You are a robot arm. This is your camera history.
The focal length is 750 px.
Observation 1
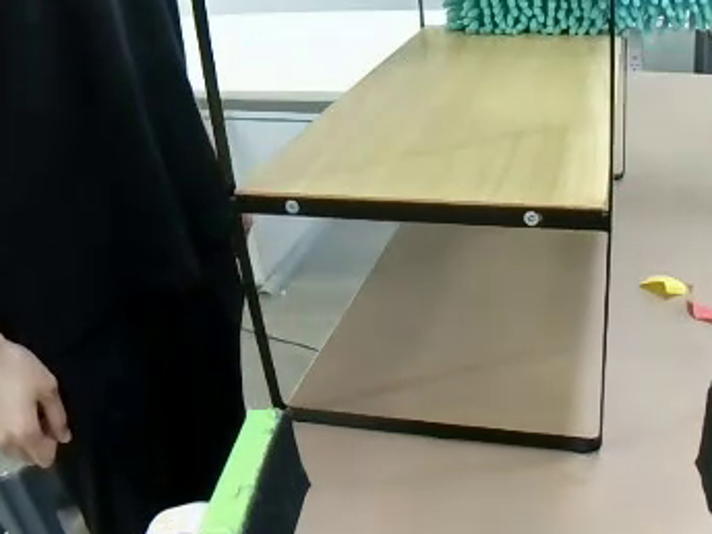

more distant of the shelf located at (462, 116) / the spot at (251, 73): the spot at (251, 73)
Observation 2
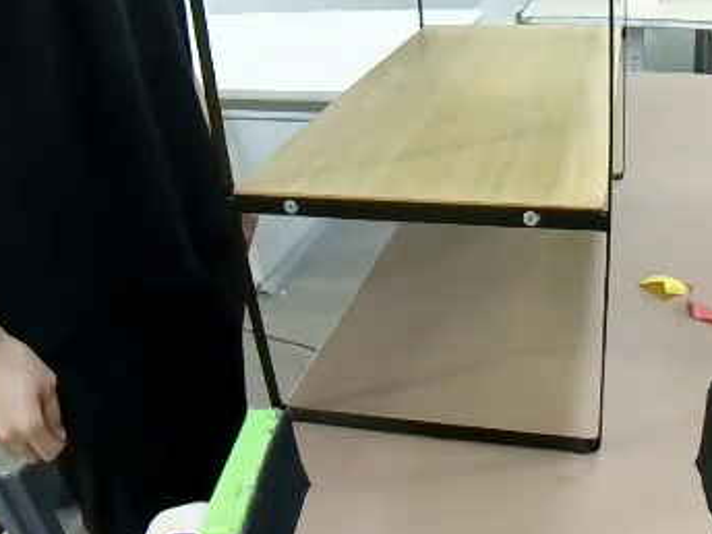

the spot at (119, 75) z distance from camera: 594 millimetres
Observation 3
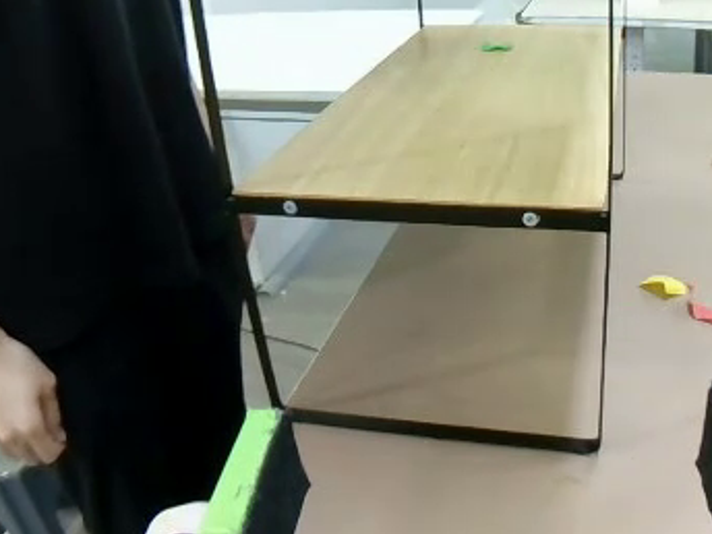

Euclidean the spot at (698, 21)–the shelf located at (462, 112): 1517 millimetres
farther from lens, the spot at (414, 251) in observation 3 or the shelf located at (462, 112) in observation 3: the spot at (414, 251) in observation 3
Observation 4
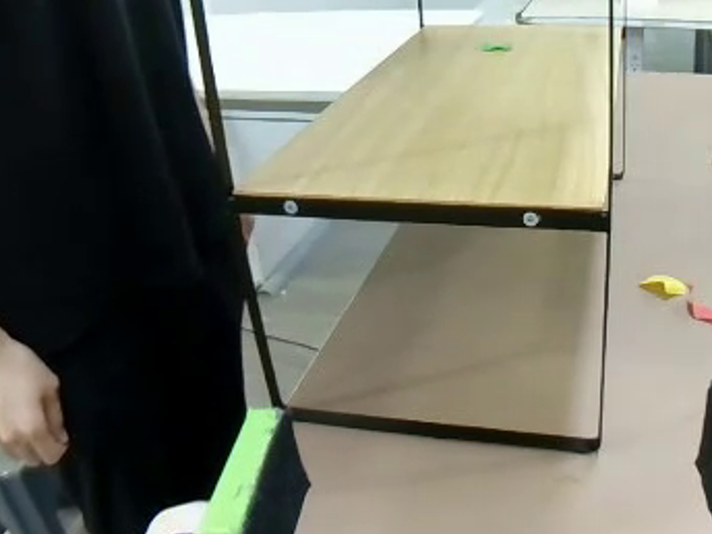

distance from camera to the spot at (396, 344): 536 millimetres
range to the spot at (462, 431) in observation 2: 440 millimetres
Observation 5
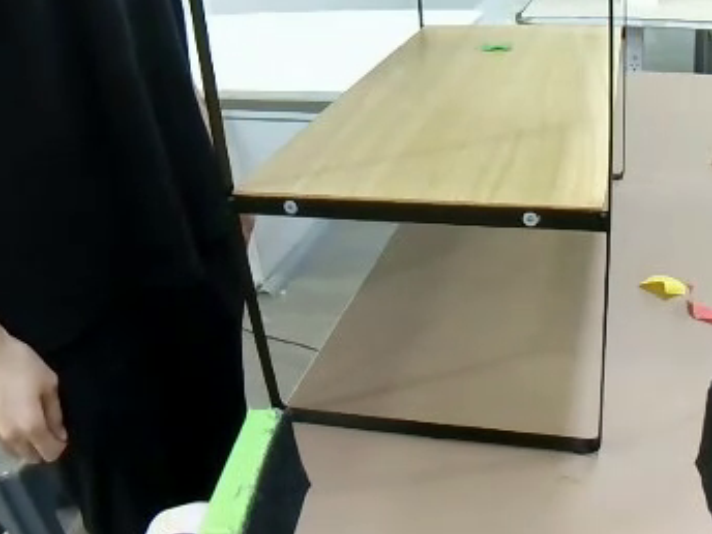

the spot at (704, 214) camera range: 638 millimetres
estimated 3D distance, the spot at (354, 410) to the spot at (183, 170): 322 millimetres
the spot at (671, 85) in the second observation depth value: 965 millimetres
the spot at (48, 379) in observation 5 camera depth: 617 millimetres
